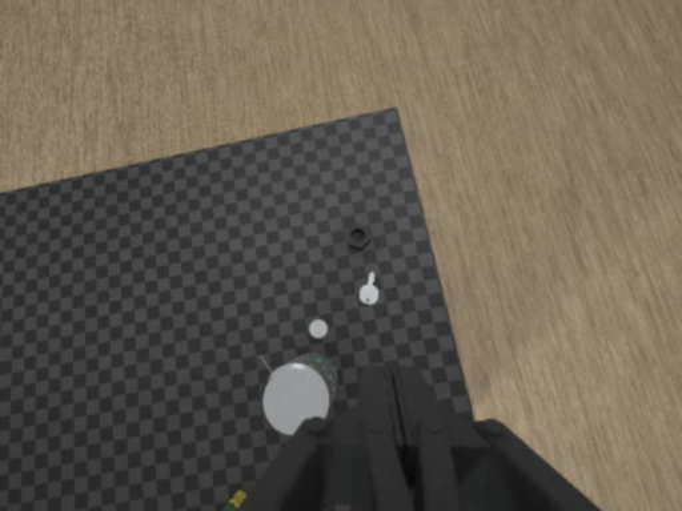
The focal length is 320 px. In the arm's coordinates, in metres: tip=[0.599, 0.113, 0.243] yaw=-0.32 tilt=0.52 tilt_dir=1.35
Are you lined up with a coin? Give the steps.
Coin: pixel (319, 329)
Going straight down, the gripper lands at: (372, 335)
Error right in the picture ≈ -0.077 m
Error up in the picture ≈ 0.008 m
Picture right, in the arm's axes = (cos(yaw), sin(yaw)) = (cos(-0.32), sin(-0.32)) = (0.949, -0.315)
Picture up, in the arm's axes = (-sin(yaw), cos(yaw)) = (0.315, 0.949)
Move = error right × picture right + error up × picture up = -0.077 × (0.949, -0.315) + 0.008 × (0.315, 0.949) = (-0.071, 0.032) m
New position = tip + move = (0.599, 0.113) + (-0.071, 0.032) = (0.528, 0.145) m
Distance to move = √((-0.071)² + 0.032²) = 0.078 m
Lined up (within 0.02 m)? 0.078 ≥ 0.02, so no
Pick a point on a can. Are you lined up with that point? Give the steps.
Can: pixel (299, 393)
Going straight down, the gripper lands at: (372, 335)
Error right in the picture ≈ -0.080 m
Error up in the picture ≈ -0.054 m
Picture right, in the arm's axes = (cos(yaw), sin(yaw)) = (cos(-0.32), sin(-0.32)) = (0.949, -0.315)
Picture up, in the arm's axes = (-sin(yaw), cos(yaw)) = (0.315, 0.949)
Move = error right × picture right + error up × picture up = -0.080 × (0.949, -0.315) + (-0.054) × (0.315, 0.949) = (-0.093, -0.026) m
New position = tip + move = (0.599, 0.113) + (-0.093, -0.026) = (0.506, 0.087) m
Distance to move = √((-0.093)² + (-0.026)²) = 0.097 m
Lined up (within 0.02 m)? 0.097 ≥ 0.02, so no
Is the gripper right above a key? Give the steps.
Key: pixel (369, 292)
Going straight down, the gripper lands at: (372, 335)
Error right in the picture ≈ -0.003 m
Error up in the picture ≈ 0.061 m
Picture right, in the arm's axes = (cos(yaw), sin(yaw)) = (cos(-0.32), sin(-0.32)) = (0.949, -0.315)
Picture up, in the arm's axes = (-sin(yaw), cos(yaw)) = (0.315, 0.949)
Move = error right × picture right + error up × picture up = -0.003 × (0.949, -0.315) + 0.061 × (0.315, 0.949) = (0.016, 0.059) m
New position = tip + move = (0.599, 0.113) + (0.016, 0.059) = (0.615, 0.172) m
Distance to move = √(0.016² + 0.059²) = 0.061 m
Lined up (within 0.02 m)? 0.061 ≥ 0.02, so no
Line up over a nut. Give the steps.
Nut: pixel (356, 229)
Going straight down, the gripper lands at: (372, 335)
Error right in the picture ≈ -0.022 m
Error up in the picture ≈ 0.151 m
Picture right, in the arm's axes = (cos(yaw), sin(yaw)) = (cos(-0.32), sin(-0.32)) = (0.949, -0.315)
Picture up, in the arm's axes = (-sin(yaw), cos(yaw)) = (0.315, 0.949)
Move = error right × picture right + error up × picture up = -0.022 × (0.949, -0.315) + 0.151 × (0.315, 0.949) = (0.027, 0.150) m
New position = tip + move = (0.599, 0.113) + (0.027, 0.150) = (0.626, 0.263) m
Distance to move = √(0.027² + 0.150²) = 0.152 m
Lined up already (within 0.02 m)? 0.152 ≥ 0.02, so no
